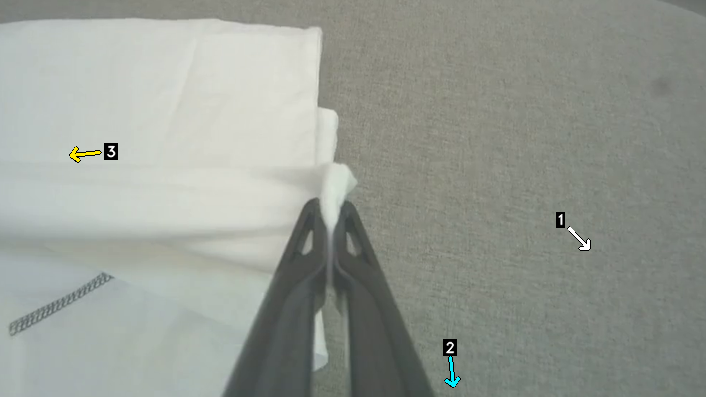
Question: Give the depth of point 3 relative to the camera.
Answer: 181 mm

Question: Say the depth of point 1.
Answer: 203 mm

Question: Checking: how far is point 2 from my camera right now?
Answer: 171 mm

